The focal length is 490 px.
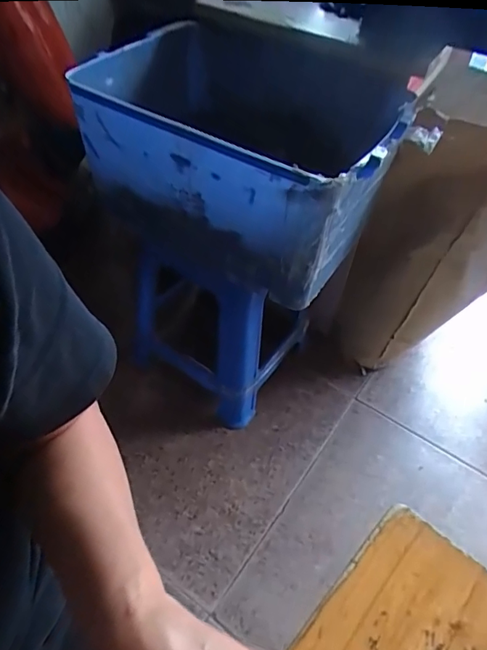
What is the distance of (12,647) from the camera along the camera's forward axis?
32.7cm

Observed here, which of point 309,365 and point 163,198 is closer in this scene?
point 163,198

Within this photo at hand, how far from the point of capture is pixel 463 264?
3.763ft

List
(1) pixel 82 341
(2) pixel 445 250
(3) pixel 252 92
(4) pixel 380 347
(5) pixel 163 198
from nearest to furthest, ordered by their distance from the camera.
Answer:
(1) pixel 82 341 → (5) pixel 163 198 → (3) pixel 252 92 → (2) pixel 445 250 → (4) pixel 380 347

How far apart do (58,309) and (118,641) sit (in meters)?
0.166

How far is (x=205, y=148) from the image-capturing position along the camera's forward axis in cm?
65.1

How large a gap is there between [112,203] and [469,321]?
0.959 m

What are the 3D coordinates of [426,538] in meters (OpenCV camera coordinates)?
(0.112, 0.130, 0.297)

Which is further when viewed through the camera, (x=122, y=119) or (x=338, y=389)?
(x=338, y=389)

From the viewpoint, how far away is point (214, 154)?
2.144 feet

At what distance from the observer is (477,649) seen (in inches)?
10.29

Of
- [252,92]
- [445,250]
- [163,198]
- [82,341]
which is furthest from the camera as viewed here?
[445,250]

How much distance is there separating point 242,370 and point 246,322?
5.65 inches

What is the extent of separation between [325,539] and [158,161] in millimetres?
806

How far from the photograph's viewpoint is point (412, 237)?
1.115 meters

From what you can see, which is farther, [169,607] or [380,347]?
[380,347]

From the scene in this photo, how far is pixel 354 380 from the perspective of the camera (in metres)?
1.275

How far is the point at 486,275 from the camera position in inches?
45.48

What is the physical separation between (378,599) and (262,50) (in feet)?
2.530

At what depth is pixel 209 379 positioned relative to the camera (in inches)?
43.45

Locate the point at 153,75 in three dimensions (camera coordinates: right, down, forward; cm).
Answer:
(-17.7, -49.3, 96.3)

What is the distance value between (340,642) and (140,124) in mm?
640

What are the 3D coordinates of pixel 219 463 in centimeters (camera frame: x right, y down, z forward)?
(-5.6, 31.6, 111.3)
